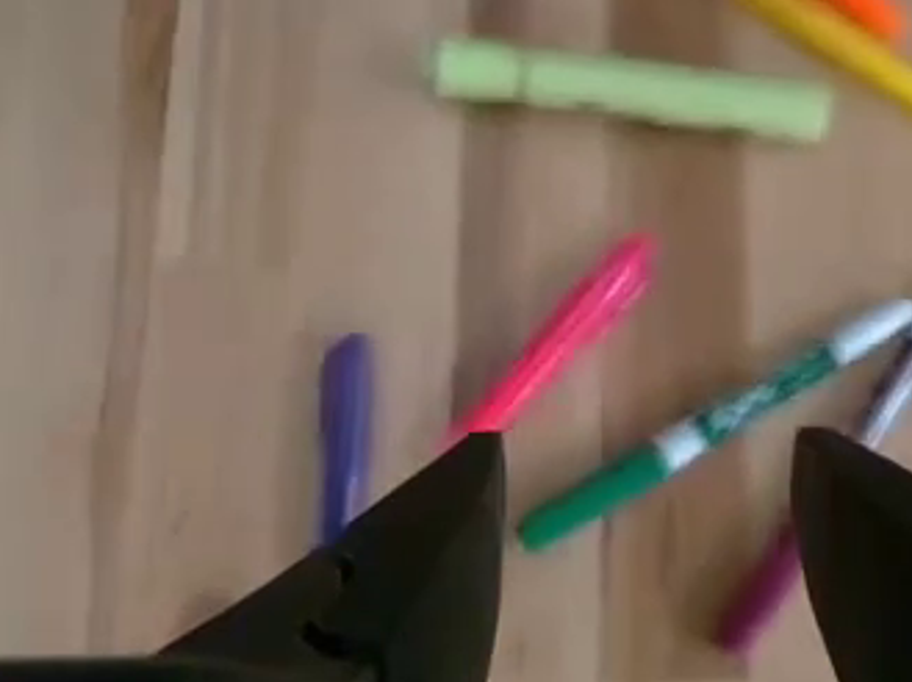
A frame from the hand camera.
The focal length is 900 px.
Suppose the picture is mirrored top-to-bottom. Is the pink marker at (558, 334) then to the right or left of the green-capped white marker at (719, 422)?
left
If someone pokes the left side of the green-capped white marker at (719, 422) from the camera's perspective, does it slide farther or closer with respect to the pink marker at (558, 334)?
farther
